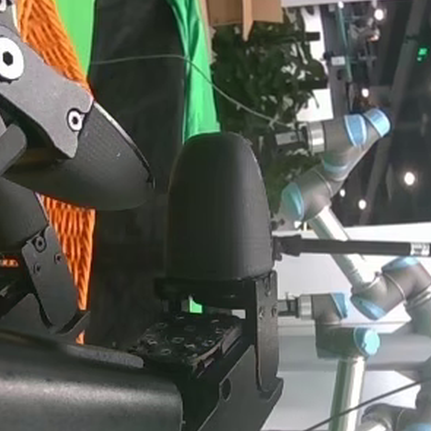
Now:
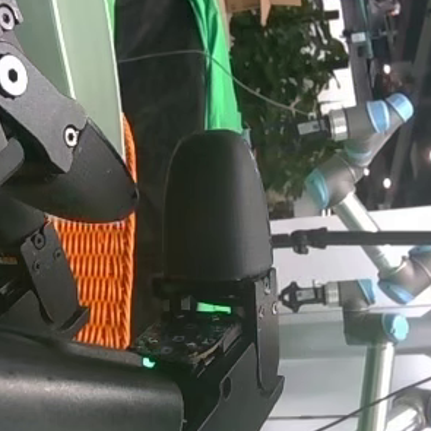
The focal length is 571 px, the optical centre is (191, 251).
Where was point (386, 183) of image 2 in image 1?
[361, 204]
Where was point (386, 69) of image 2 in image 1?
[364, 93]
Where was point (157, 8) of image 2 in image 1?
[138, 11]
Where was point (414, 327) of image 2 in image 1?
[385, 343]
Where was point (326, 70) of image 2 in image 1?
[306, 90]
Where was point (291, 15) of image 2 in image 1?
[273, 34]
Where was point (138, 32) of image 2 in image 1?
[118, 35]
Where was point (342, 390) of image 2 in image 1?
[312, 405]
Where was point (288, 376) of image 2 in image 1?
hidden
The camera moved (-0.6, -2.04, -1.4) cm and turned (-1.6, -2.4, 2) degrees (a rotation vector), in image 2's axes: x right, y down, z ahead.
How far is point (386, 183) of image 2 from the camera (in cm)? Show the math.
In image 1: (361, 204)
Lens distortion: small
With the camera's turn undone = (361, 204) rotated by (1.6, 2.4, -2) degrees = (386, 181)
Disparity in y = 181 − 183 = -2 px, too small to triangulate
Depth ≈ 537.6 cm
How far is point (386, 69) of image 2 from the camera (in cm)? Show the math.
In image 1: (364, 93)
Lens distortion: small
With the camera's turn undone = (364, 93) rotated by (1.6, 2.4, -2) degrees = (386, 67)
Disparity in y = 67 − 69 = -2 px, too small to triangulate
Depth ≈ 523.3 cm
